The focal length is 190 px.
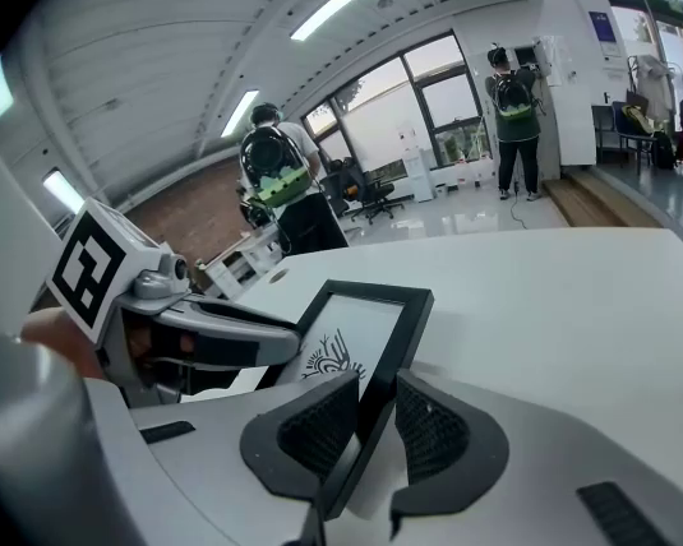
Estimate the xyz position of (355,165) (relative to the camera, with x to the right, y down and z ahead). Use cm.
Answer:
(20.1, -190.1, 316.0)

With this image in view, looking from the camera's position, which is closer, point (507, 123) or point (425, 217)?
point (507, 123)

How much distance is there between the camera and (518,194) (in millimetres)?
1760

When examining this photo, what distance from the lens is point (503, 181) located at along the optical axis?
1.725 m

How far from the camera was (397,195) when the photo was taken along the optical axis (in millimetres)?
3677

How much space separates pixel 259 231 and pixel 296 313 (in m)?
1.503

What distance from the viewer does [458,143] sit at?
103.58 inches

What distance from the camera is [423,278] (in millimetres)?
213

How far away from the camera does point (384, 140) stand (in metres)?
3.407

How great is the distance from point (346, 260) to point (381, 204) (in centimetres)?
336.3

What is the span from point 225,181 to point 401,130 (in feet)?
12.766

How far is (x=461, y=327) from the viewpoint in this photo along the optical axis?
141 mm

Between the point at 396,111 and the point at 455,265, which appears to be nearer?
the point at 455,265

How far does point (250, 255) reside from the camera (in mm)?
1601

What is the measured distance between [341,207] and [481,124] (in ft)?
9.073

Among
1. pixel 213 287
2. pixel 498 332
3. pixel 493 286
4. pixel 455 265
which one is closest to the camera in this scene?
pixel 498 332

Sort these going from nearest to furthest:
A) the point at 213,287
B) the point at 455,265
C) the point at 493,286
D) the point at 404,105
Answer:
1. the point at 493,286
2. the point at 455,265
3. the point at 404,105
4. the point at 213,287

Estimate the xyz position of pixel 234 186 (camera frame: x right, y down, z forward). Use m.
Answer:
(-2.552, -1.994, 4.168)

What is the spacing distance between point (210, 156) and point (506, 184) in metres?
5.355

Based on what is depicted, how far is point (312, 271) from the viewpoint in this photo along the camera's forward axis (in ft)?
1.266

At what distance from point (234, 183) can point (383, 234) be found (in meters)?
3.804

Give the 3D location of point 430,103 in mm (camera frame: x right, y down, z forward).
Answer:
(1404, -2947, 2470)
